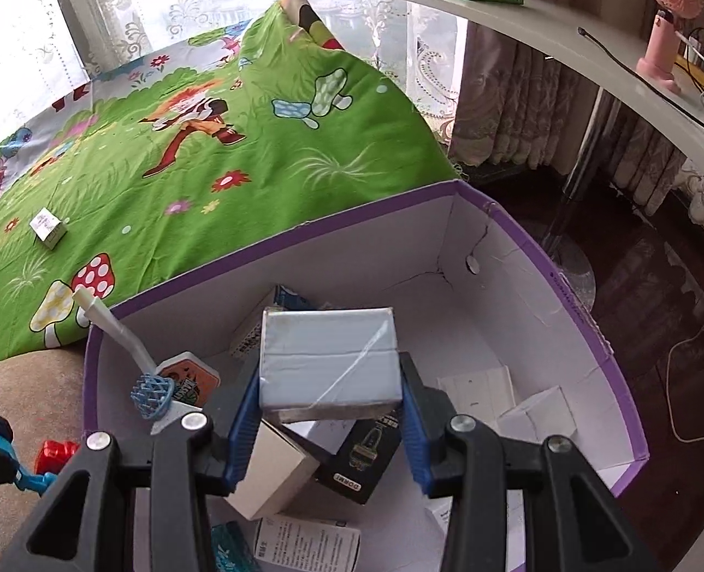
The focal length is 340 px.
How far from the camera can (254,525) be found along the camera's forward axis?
19.8 centimetres

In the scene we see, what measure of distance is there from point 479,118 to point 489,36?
26.0 cm

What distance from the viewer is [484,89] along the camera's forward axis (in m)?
0.759

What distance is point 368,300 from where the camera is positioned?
0.316 meters

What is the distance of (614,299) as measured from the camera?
919 mm

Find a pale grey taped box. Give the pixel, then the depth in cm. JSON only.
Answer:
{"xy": [327, 361], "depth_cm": 10.4}

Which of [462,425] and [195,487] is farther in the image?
[462,425]

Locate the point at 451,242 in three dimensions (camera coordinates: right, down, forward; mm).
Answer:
(88, -38, 285)

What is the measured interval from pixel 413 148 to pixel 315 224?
0.364 feet

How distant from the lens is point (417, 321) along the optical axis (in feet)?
0.987

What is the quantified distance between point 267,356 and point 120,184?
32.3 centimetres

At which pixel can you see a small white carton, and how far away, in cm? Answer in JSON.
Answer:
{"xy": [48, 226], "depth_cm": 24.8}

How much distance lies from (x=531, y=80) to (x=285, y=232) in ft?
3.120

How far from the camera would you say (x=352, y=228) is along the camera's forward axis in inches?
9.21

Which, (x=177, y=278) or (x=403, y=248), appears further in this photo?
(x=403, y=248)

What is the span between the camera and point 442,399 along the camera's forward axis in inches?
3.69

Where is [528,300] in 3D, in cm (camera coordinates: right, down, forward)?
(12.8, 1.1, 22.0)

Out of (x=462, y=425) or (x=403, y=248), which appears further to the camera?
(x=403, y=248)

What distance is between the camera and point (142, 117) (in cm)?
40.3
